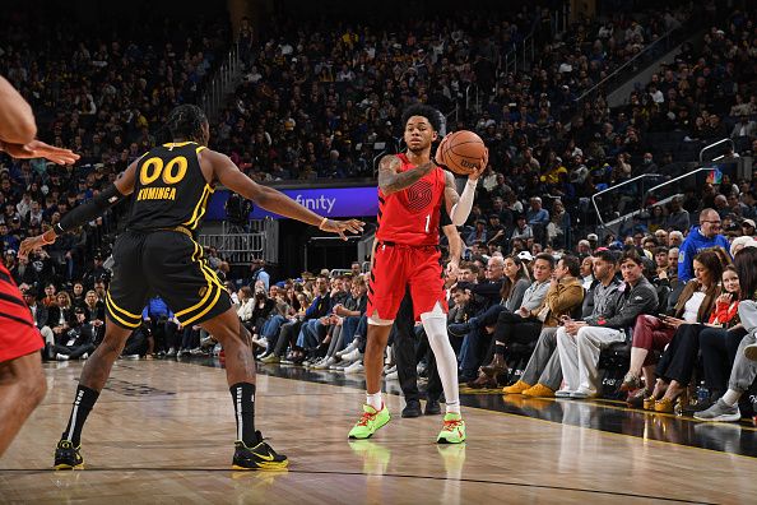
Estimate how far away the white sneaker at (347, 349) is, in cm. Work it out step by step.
Edge pixels: (335, 356), (357, 340)
Real span parallel to the image plane: about 32.6 cm
Span in pixels = sqrt((357 - 335)^2 + (356 - 340)^2) = 27 px
Focal length: about 1000 px
Distance = focal length * real span / span in pixels = 1000 * 32.6 / 27 = 1207.4 cm
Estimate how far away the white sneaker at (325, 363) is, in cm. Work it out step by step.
Edge pixels: (314, 369), (334, 357)
Real span parallel to the image plane: about 28.9 cm
Span in pixels = sqrt((334 - 314)^2 + (369 - 357)^2) = 23 px
Distance = focal length * real span / span in pixels = 1000 * 28.9 / 23 = 1256.5 cm
